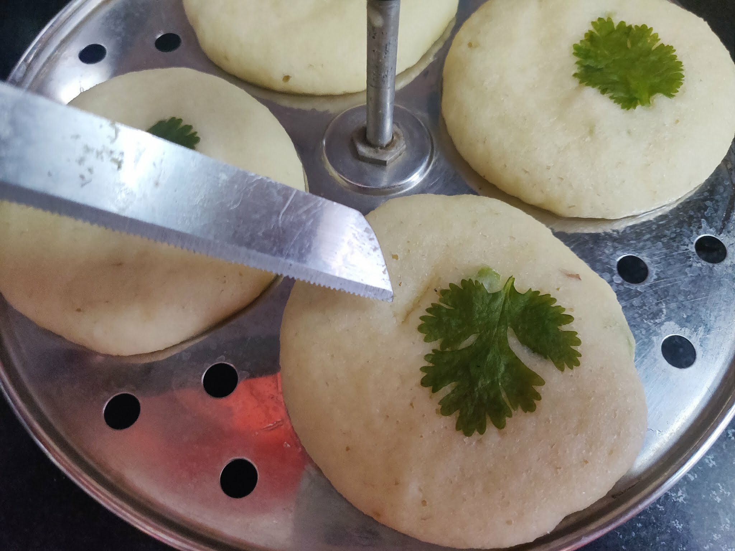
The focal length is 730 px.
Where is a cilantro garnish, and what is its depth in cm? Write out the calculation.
Pixel: (492, 349)
Edge pixels: (439, 401), (552, 297)
Size in the image = √((552 − 439)² + (401 − 297)²) = 154 px
Actual size ≈ 3.0 cm
Depth = focal length × actual size ÷ size in the image = 730 × 3.0 ÷ 154 = 14.2 cm
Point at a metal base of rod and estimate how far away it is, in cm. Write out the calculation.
Pixel: (394, 157)
Edge pixels: (325, 151), (432, 156)
Size in the image = √((432 − 325)² + (156 − 151)²) = 107 px
Actual size ≈ 2.6 cm
Depth = focal length × actual size ÷ size in the image = 730 × 2.6 ÷ 107 = 17.7 cm
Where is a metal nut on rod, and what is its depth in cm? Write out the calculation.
Pixel: (378, 151)
Edge pixels: (355, 147), (405, 147)
Size in the image = 405 − 355 = 50 px
Actual size ≈ 1.2 cm
Depth = focal length × actual size ÷ size in the image = 730 × 1.2 ÷ 50 = 17.5 cm
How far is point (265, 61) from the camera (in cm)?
18.2
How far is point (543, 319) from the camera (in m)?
0.142
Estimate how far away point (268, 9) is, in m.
0.180
